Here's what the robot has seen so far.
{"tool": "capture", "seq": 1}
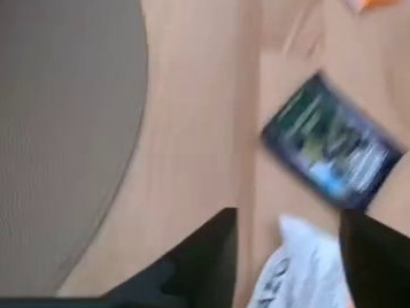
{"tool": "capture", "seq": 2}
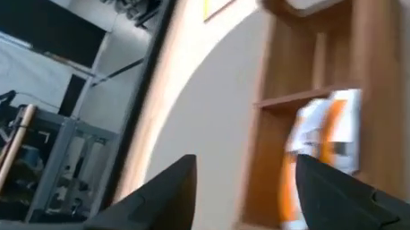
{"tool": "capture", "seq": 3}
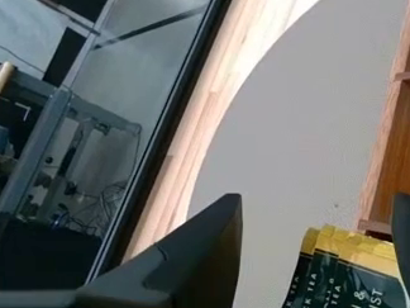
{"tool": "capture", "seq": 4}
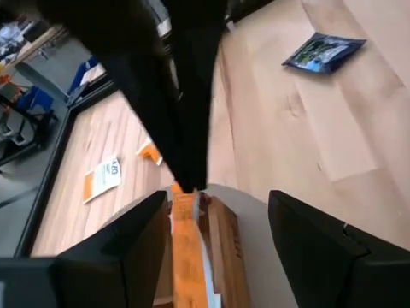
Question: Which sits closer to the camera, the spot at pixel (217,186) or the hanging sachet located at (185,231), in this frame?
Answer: the hanging sachet located at (185,231)

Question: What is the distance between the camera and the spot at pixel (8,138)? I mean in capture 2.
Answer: about 250.2 centimetres

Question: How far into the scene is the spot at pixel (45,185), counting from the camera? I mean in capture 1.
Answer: about 17.3 centimetres

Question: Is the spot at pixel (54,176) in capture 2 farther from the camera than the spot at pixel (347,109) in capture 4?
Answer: yes

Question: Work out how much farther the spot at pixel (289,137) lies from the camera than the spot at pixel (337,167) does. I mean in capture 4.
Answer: about 4.7 centimetres

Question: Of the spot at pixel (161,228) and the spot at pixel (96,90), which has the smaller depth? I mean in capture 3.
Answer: the spot at pixel (161,228)

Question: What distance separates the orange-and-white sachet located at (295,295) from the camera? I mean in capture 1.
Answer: about 17.2 centimetres

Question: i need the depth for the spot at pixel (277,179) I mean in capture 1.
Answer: about 19.7 centimetres

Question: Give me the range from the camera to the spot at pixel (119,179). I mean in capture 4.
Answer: about 43.3 centimetres

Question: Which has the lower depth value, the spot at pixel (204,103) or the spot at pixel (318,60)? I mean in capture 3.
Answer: the spot at pixel (318,60)

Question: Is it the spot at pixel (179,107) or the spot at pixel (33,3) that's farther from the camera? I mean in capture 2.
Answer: the spot at pixel (33,3)

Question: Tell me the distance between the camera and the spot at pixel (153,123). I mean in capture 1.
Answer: about 19.4 centimetres

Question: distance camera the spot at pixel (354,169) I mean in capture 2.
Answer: about 12.2 centimetres

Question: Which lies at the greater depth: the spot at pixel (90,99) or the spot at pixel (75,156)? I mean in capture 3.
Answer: the spot at pixel (90,99)

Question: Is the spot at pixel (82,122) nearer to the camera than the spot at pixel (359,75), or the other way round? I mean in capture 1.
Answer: the spot at pixel (82,122)

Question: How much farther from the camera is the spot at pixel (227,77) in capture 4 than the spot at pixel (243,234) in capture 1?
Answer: 24.7 centimetres

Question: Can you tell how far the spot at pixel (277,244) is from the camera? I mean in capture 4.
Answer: about 9.7 centimetres

